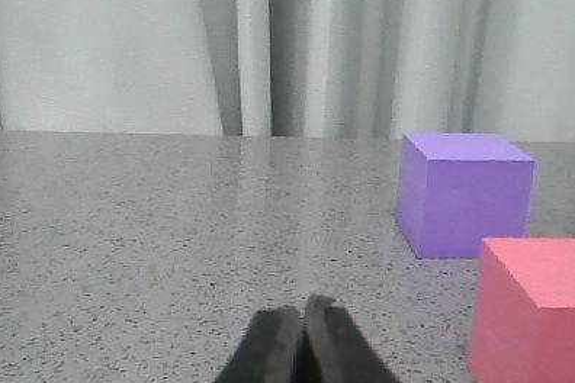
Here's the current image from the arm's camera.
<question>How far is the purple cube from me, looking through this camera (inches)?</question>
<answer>15.5 in</answer>
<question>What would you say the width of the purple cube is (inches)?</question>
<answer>3.1 in</answer>
